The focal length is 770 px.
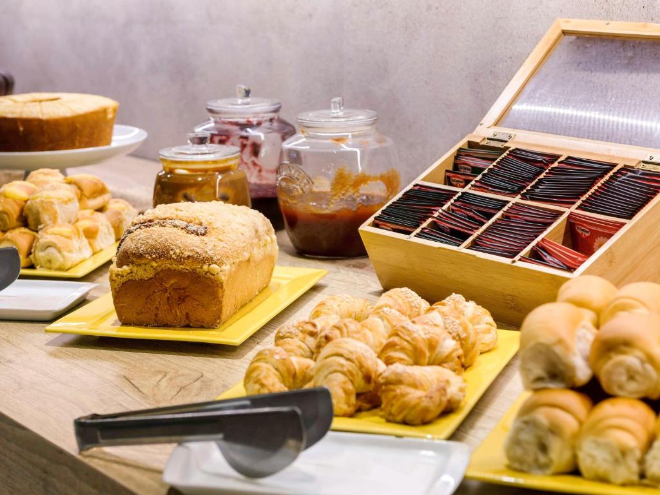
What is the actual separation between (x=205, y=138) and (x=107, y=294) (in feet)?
1.23

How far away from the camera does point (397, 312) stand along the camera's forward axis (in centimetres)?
106

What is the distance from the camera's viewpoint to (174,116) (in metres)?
2.50

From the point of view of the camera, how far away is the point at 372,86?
191cm

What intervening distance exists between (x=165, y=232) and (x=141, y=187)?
3.58 feet

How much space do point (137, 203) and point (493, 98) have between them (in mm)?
984

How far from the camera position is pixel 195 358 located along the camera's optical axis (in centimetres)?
117

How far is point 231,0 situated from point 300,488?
1.72 meters

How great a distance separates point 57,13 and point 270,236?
192 centimetres

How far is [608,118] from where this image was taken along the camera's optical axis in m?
1.39

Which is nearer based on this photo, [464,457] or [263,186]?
[464,457]

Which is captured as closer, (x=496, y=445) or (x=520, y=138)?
(x=496, y=445)

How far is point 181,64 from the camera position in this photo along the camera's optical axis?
241 centimetres

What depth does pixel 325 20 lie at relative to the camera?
6.44 ft

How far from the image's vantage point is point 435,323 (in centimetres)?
101

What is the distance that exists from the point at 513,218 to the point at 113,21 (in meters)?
1.84

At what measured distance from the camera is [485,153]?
144 centimetres

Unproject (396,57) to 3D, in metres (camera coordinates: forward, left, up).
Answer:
(1.84, -0.16, 0.46)

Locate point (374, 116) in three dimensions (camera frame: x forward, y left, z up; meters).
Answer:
(1.55, -0.09, 0.27)

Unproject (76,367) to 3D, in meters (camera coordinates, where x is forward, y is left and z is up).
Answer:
(1.14, 0.38, -0.18)

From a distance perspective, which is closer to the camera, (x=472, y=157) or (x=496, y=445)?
(x=496, y=445)

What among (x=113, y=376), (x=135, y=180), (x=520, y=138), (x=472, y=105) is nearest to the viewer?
(x=113, y=376)

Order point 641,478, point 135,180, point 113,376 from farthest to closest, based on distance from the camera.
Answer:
point 135,180 → point 113,376 → point 641,478
